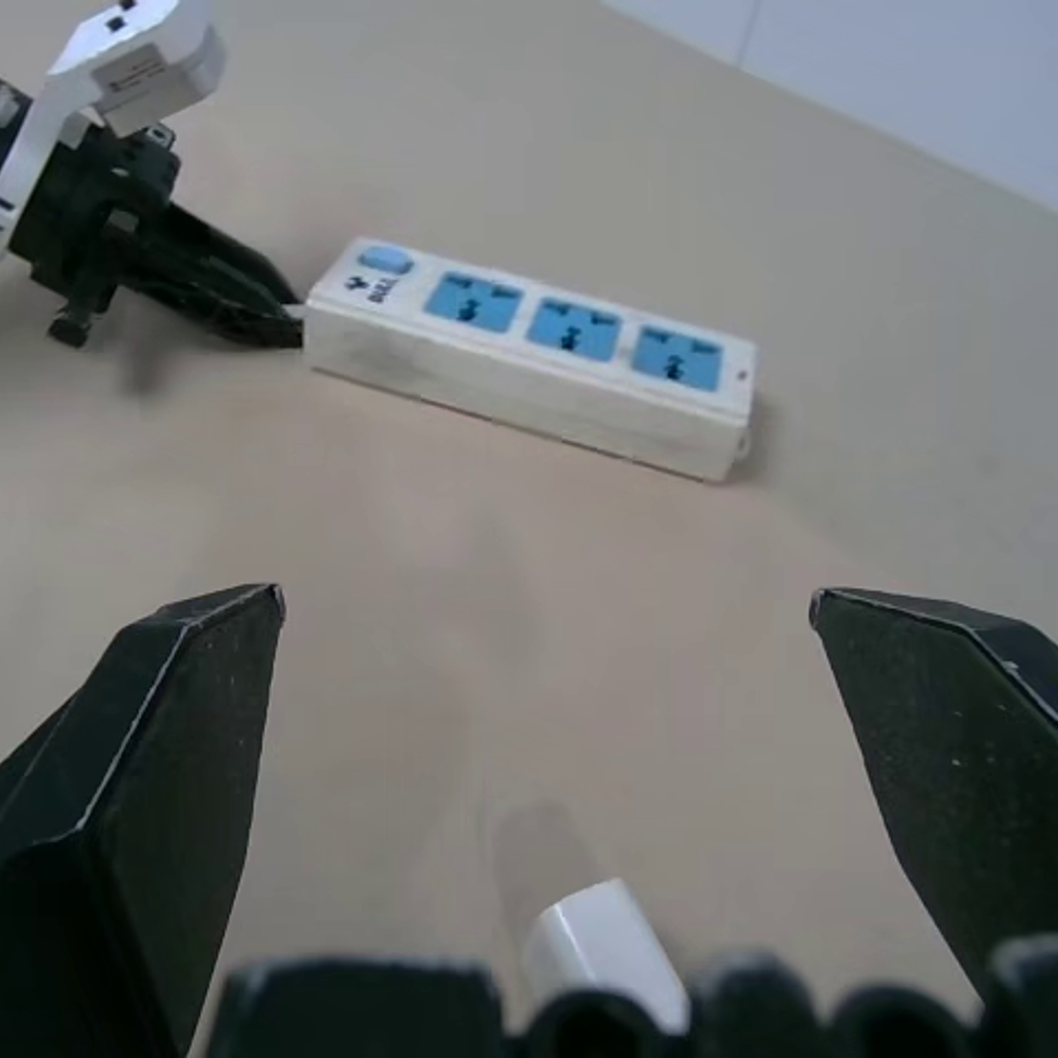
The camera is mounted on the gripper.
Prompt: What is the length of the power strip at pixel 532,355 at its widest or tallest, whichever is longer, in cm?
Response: 17.7 centimeters

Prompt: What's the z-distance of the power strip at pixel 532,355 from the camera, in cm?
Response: 33.4 centimeters

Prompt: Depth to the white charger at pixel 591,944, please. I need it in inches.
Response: 7.3 inches

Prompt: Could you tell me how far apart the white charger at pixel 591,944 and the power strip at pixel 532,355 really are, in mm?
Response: 215 millimeters

